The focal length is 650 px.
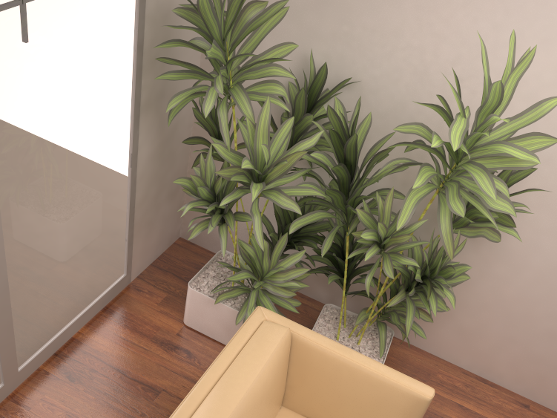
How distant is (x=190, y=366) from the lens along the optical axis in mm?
3585

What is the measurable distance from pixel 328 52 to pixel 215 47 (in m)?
0.86

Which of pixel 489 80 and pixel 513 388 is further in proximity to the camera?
pixel 513 388

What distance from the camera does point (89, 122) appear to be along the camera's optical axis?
2.98 metres

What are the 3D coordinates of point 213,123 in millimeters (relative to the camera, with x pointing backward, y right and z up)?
(-3278, -322, 416)

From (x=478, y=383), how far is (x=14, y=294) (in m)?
2.68

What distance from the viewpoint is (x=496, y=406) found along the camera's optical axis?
12.4 feet

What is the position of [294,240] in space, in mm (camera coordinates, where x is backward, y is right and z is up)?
(-3610, 85, -173)

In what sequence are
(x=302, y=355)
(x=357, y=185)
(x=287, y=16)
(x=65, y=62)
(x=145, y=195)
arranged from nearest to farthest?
(x=65, y=62), (x=302, y=355), (x=357, y=185), (x=287, y=16), (x=145, y=195)

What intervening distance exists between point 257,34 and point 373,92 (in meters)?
0.78

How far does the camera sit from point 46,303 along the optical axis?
3.21 m

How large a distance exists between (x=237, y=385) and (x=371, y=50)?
179cm

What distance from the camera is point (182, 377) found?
11.5ft

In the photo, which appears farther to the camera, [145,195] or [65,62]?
[145,195]

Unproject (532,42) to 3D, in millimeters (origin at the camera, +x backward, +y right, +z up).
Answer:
(-3001, 1114, 721)

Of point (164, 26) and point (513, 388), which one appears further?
point (513, 388)

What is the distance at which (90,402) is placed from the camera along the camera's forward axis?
10.7 feet

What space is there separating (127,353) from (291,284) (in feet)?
3.48

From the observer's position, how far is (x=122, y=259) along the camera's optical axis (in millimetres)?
3803

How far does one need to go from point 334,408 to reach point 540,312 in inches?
55.2

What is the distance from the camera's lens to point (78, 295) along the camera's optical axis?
11.4 ft

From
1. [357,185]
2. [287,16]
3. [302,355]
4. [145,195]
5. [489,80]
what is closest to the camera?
[489,80]

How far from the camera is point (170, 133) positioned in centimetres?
378
